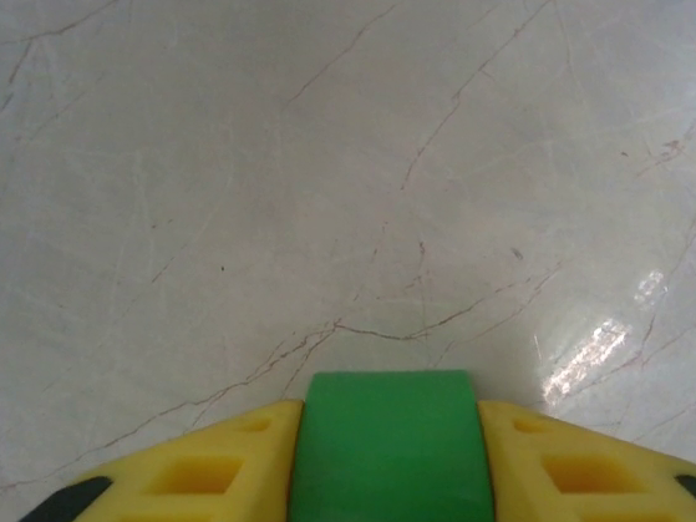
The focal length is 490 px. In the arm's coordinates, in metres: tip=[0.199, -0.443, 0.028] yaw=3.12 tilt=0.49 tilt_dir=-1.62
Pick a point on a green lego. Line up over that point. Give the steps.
Green lego: at (389, 454)
Going straight down, the gripper lands at: (391, 428)
Offset right in the picture ~ -0.001 m
Offset up in the picture ~ -0.001 m
Picture right, in the arm's axes = (cos(yaw), sin(yaw)) = (cos(3.12), sin(3.12)) = (-1.000, 0.022)
Picture up, in the arm's axes = (-sin(yaw), cos(yaw)) = (-0.022, -1.000)
Move = offset right * picture right + offset up * picture up = -0.001 * (-1.000, 0.022) + (-0.001) * (-0.022, -1.000) = (0.001, 0.001) m
New position = tip + move = (0.199, -0.443) + (0.001, 0.001) = (0.200, -0.442) m
Distance to move = sqrt(0.001**2 + 0.001**2) = 0.001 m
Already lined up (within 0.02 m)? 0.001 < 0.02, so yes
